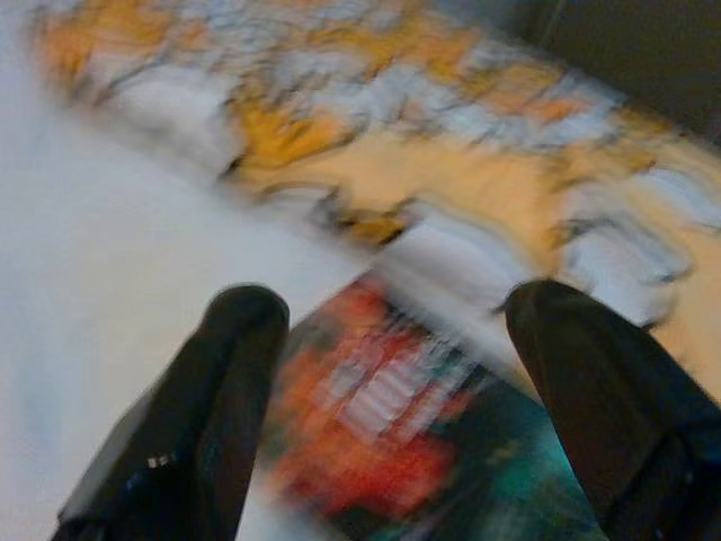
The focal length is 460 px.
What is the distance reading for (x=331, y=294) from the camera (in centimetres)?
30.3

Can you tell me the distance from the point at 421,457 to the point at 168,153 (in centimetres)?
31.3

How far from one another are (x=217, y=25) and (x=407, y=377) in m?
0.542

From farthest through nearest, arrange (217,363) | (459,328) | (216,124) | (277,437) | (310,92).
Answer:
(310,92), (216,124), (459,328), (277,437), (217,363)

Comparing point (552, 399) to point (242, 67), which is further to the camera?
point (242, 67)

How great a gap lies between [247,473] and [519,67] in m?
0.825

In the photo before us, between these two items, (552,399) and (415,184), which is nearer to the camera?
(552,399)

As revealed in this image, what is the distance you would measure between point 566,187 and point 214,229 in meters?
0.291

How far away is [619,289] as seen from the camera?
1.028 ft

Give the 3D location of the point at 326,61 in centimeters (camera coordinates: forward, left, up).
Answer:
(56.9, 4.8, 26.3)

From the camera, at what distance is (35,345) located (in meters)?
0.237

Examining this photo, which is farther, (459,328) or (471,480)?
(459,328)

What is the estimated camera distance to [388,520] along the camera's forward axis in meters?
0.201

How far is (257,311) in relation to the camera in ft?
0.292

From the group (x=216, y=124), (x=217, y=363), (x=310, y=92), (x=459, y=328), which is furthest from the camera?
(x=310, y=92)

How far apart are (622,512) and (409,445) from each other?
16.6 cm

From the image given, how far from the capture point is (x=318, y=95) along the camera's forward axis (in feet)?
1.585

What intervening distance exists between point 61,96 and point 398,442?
0.420 metres

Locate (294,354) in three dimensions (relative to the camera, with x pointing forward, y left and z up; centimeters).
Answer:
(24.8, 3.8, -4.5)

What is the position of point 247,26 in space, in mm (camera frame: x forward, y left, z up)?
(604, 156, 327)

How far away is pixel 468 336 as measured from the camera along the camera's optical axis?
0.282 metres

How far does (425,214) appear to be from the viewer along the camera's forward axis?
33.3cm

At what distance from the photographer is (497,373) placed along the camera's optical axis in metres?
0.263
